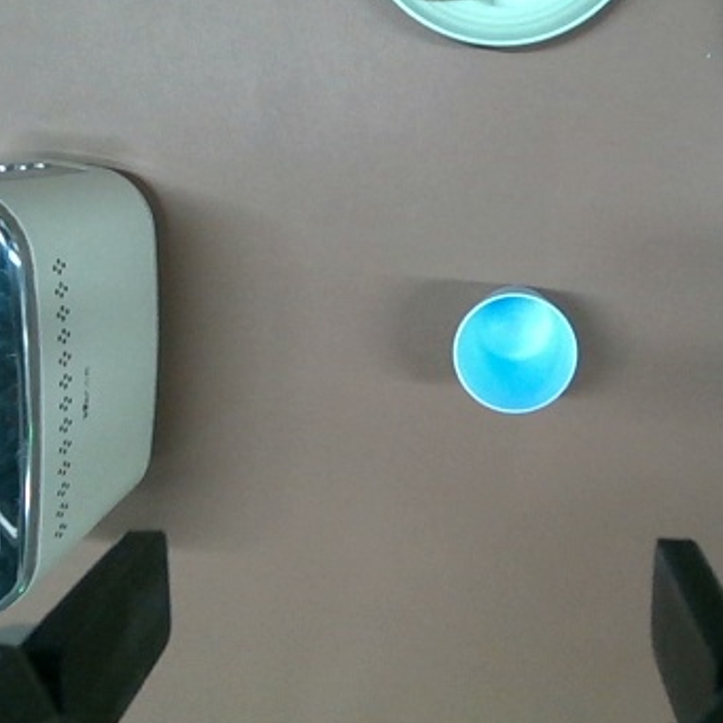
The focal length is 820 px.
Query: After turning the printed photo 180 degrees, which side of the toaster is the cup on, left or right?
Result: left
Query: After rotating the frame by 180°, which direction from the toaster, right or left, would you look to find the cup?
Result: left
